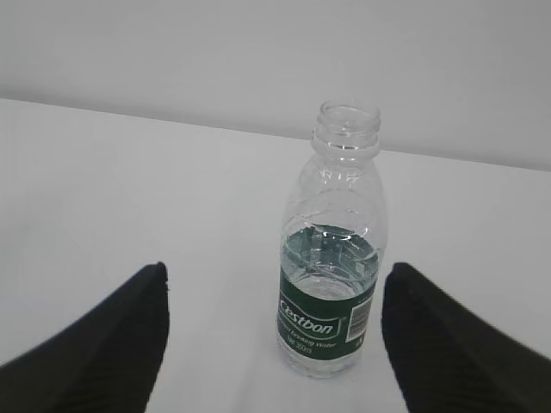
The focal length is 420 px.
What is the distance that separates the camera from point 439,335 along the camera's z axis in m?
0.086

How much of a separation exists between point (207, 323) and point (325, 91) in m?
0.319

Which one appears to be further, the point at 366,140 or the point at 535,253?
the point at 535,253

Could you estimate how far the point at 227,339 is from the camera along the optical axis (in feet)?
0.952

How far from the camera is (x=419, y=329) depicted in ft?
0.309

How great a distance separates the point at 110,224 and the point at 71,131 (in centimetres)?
21.4

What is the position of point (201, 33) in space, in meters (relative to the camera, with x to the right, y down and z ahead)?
(-0.090, -0.186, 0.503)

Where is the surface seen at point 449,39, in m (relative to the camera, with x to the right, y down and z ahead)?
(0.180, -0.158, 0.445)

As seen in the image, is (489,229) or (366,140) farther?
(489,229)

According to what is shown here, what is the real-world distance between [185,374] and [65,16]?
47.3 cm

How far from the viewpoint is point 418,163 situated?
492mm

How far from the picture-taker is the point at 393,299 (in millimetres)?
110

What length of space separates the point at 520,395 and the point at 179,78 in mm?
539

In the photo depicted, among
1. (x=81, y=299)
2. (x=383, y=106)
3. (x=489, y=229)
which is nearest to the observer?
(x=81, y=299)

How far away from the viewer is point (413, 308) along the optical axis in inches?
3.84

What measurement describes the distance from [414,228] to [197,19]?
0.337 meters

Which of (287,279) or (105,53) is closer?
(287,279)

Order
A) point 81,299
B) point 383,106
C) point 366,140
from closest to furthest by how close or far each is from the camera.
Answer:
point 366,140, point 81,299, point 383,106

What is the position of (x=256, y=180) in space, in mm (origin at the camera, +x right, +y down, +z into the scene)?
(-23, -11, 456)

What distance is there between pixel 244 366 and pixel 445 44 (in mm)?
376

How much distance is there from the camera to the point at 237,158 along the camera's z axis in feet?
1.616

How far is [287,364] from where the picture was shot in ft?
0.904

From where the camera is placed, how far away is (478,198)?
0.435m
